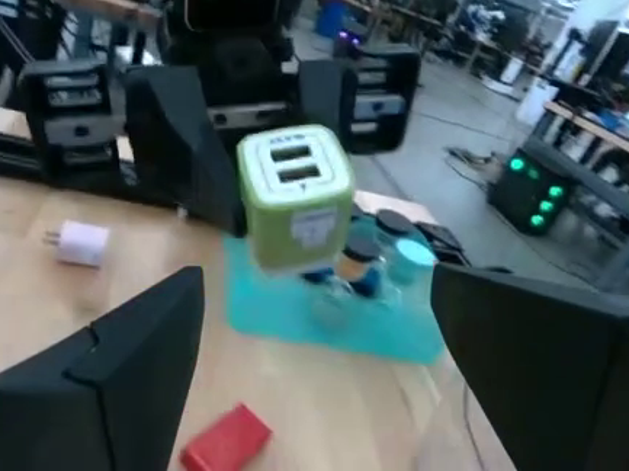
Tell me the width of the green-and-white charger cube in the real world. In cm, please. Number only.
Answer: 3.3
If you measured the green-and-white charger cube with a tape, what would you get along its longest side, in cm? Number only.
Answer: 4.7
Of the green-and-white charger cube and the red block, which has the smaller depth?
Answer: green-and-white charger cube
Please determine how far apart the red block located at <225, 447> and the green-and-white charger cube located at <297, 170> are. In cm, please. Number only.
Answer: 26.6
